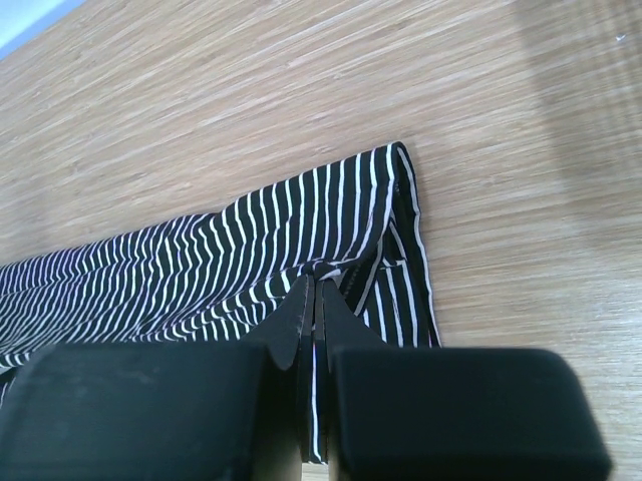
farther one between the surface at column 134, row 338 and the surface at column 533, row 242 - the surface at column 134, row 338
sensor-to-surface at column 191, row 170 distance - 12 in
more distant: the surface at column 276, row 49 or the surface at column 588, row 147 - the surface at column 276, row 49
lens-to-surface at column 105, row 137 distance - 14 in
